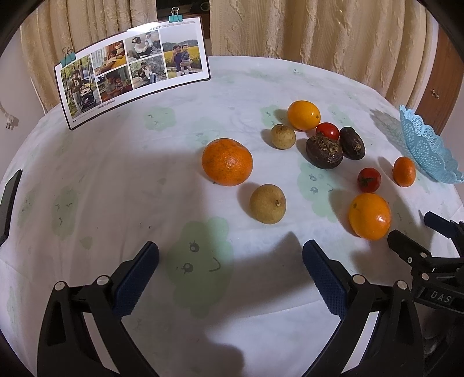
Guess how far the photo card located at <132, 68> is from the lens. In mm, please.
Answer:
225
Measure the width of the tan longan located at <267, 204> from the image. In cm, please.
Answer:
2.6
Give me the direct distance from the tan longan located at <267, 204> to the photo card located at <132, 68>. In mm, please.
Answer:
321
